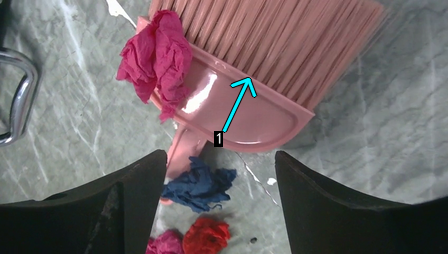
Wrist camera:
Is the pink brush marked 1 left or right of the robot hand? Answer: From what I can see, right.
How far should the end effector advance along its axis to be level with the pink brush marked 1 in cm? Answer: About 2.8 cm along the axis.
